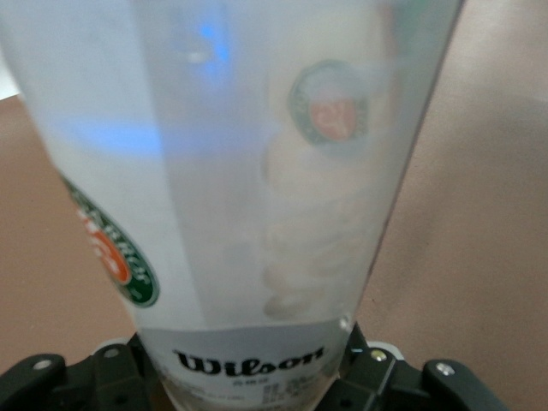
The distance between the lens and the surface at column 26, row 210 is 225 millimetres.
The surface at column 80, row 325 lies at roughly 167 millimetres from the camera.
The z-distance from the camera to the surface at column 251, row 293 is 77 millimetres.
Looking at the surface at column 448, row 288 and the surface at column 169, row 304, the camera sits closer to the surface at column 169, row 304.
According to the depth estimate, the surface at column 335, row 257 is 82 millimetres from the camera.
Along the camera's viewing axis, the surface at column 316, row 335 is 93 millimetres out.
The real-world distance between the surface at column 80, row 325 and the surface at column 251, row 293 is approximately 136 millimetres.
